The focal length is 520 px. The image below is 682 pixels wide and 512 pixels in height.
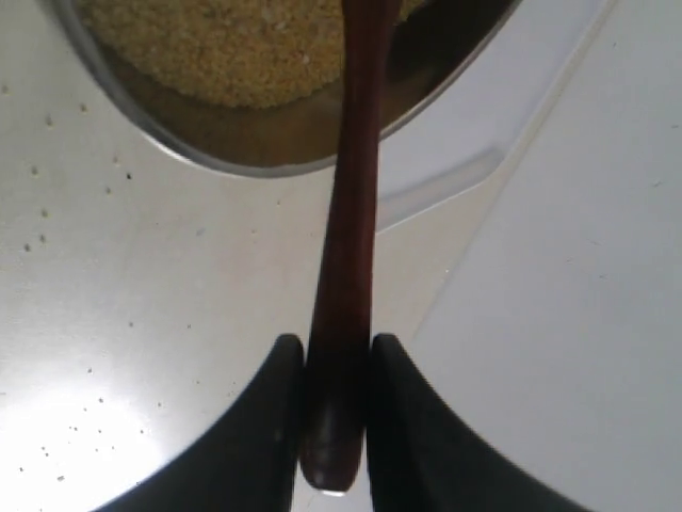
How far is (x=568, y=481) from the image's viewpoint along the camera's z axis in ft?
1.995

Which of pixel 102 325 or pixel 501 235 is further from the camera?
pixel 501 235

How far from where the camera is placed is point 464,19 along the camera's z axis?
15.8 cm

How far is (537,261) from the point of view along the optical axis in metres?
0.540

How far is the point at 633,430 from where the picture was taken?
1.702ft

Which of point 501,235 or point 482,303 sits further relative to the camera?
point 482,303

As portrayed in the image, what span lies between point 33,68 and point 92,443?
0.247 meters

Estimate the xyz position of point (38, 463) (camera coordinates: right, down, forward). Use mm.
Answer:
(-163, 124, 287)

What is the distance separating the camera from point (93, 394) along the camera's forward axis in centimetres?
27.8

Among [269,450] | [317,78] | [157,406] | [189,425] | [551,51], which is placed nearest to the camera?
[269,450]

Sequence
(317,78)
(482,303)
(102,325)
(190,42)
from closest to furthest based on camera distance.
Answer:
(190,42) → (317,78) → (102,325) → (482,303)

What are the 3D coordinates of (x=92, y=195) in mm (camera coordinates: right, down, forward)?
(-87, -13, 187)

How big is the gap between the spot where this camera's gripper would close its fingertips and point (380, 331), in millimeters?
495

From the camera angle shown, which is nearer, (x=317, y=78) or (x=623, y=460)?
(x=317, y=78)

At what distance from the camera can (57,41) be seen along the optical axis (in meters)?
0.143

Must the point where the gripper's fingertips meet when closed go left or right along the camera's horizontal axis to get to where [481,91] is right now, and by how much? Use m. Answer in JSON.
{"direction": "right", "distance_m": 0.092}

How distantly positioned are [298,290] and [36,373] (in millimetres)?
172

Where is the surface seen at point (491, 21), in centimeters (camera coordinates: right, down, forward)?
(4.5, -6.3, 15.6)

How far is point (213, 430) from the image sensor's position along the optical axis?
3.09 inches

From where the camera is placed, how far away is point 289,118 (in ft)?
0.482

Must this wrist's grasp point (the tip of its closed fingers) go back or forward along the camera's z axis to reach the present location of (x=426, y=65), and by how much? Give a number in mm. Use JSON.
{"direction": "forward", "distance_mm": 39}

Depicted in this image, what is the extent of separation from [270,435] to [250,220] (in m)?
0.196

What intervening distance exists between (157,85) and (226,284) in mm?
191

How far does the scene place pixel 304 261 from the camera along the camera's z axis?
342 mm

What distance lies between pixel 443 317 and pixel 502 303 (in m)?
0.102

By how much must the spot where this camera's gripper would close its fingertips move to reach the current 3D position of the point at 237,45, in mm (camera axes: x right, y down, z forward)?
(-24, -76, 5)

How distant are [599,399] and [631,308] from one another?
0.378 ft
